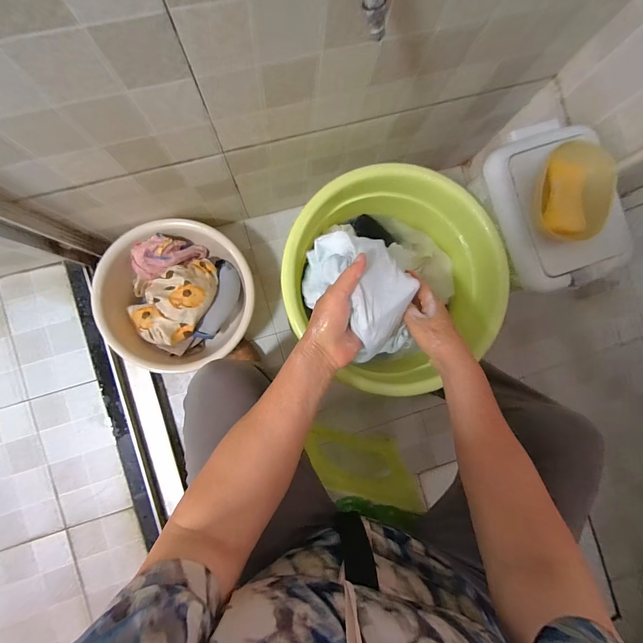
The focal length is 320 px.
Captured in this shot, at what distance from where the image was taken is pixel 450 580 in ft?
1.12

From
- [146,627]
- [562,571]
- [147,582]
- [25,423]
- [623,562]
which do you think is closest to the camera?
[146,627]

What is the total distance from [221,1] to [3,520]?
1.02 metres

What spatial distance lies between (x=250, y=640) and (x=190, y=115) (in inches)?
21.07

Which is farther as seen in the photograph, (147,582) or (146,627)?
(147,582)

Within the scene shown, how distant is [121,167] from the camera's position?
470mm

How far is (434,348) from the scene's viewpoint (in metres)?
0.39

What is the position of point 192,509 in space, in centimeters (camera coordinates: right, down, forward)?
(-11.4, 16.6, 27.9)

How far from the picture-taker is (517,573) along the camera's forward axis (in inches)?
11.05

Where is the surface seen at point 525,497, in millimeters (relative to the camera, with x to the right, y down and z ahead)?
(198, 171, 307)

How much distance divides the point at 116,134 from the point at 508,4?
51.3 centimetres

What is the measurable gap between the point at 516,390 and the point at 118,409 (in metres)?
0.78

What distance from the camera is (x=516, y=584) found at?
10.91 inches

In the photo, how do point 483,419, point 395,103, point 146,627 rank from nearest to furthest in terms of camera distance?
point 146,627 < point 483,419 < point 395,103

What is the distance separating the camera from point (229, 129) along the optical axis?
0.46 metres

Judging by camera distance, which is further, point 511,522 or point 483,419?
point 483,419

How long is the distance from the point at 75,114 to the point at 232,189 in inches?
11.22

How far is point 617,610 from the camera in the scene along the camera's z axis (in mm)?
812

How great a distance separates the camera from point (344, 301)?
335 mm

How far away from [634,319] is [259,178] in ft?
3.45

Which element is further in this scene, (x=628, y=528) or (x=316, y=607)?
(x=628, y=528)

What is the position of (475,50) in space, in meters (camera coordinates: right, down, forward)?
(0.217, -0.382, 0.446)

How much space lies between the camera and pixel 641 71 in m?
0.45
